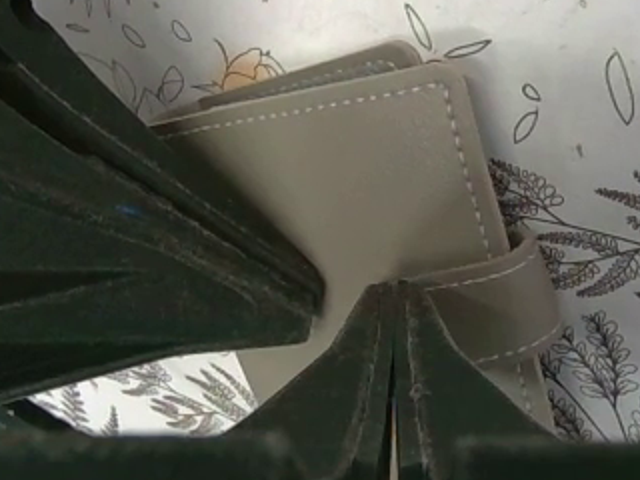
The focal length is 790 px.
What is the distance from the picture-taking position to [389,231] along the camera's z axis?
155 millimetres

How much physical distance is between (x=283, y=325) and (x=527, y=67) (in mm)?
72

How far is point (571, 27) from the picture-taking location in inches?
5.14

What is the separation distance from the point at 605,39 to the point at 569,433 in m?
0.09

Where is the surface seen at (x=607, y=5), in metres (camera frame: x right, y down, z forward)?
(0.048, -0.039, 0.125)

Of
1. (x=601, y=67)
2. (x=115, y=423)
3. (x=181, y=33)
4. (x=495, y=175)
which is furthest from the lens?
(x=115, y=423)

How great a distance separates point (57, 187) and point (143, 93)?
7.2cm

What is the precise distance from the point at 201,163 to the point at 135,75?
4.1 cm

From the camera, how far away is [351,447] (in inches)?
2.99

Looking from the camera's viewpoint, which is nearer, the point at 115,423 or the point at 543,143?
the point at 543,143

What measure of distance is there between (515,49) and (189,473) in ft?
0.39

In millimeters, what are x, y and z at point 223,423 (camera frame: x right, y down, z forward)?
(-28, 54, 242)

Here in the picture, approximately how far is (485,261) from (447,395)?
5.8 cm

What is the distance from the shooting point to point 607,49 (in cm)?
12.9

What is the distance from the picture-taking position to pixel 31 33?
0.459 ft

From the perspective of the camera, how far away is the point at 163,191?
150 mm

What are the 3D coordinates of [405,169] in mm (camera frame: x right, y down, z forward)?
(16, -13, 147)

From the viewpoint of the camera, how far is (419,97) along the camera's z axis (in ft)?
0.46

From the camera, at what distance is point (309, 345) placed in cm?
18.2

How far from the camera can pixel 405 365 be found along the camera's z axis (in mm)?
103

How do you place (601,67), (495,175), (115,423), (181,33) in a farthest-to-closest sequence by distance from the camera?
1. (115,423)
2. (181,33)
3. (495,175)
4. (601,67)

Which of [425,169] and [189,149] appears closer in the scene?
[425,169]

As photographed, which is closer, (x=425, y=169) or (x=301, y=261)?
(x=425, y=169)
